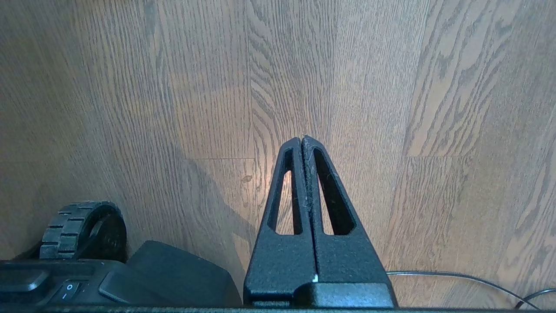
Comparing how far the base wheel at (73,225) and the point at (132,271) are from the camera, the nearer is the point at (132,271).
The camera is separated from the point at (374,77) by 41.4cm.
In this image, the depth of the point at (251,15) is roughly 38.5cm.
The point at (173,235) is farther from the camera than the point at (318,72) by 13.2cm.
In camera coordinates, the point at (329,39) has a depth of 39.5cm.
The distance from the camera to the point at (416,146) is 45.7cm.
